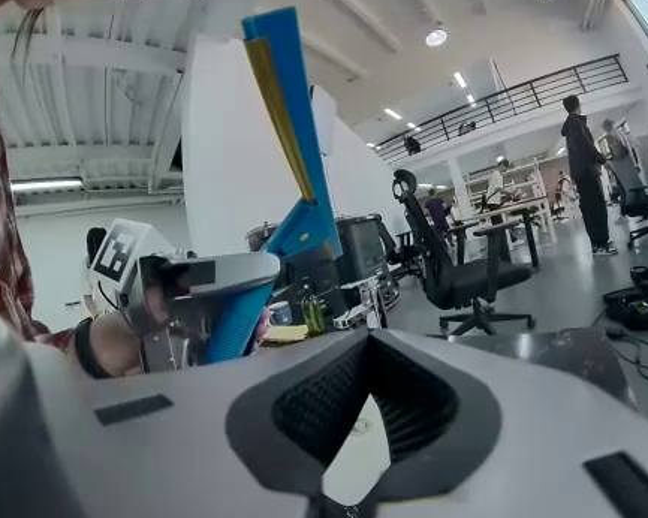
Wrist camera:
How do pixel (388,30) and pixel (521,315) compare, which is closer to the camera? Answer in JSON.
Answer:
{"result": "pixel (521,315)"}
Determine whether pixel (428,319) is positioned farther from the camera than pixel (415,21). Answer in JSON.
Answer:
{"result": false}
Is pixel (187,77) less than 2 metres out from the lens? Answer in JSON.
Answer:
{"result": true}
Pixel (350,101) is less than 11 metres from camera, true? Answer in JSON.
Answer:
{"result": true}
